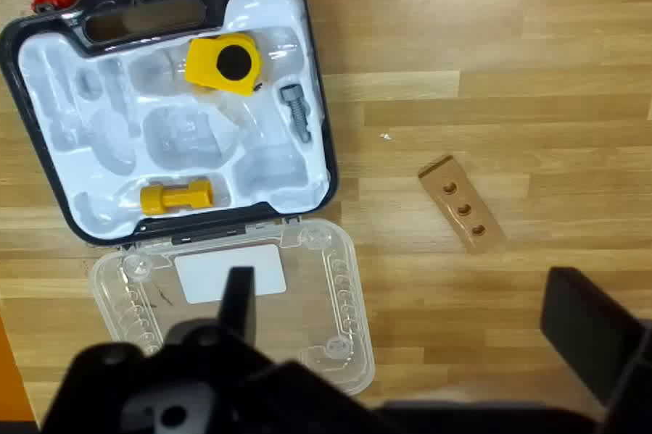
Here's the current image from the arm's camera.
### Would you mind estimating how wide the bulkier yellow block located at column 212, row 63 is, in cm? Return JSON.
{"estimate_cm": 6.6}

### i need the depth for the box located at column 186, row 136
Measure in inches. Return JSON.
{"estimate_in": 20.3}

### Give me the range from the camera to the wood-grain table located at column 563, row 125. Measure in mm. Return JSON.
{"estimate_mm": 529}

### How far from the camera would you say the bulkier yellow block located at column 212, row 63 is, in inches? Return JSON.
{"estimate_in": 18.2}

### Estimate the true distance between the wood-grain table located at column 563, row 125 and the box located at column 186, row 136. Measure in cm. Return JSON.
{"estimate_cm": 37.3}

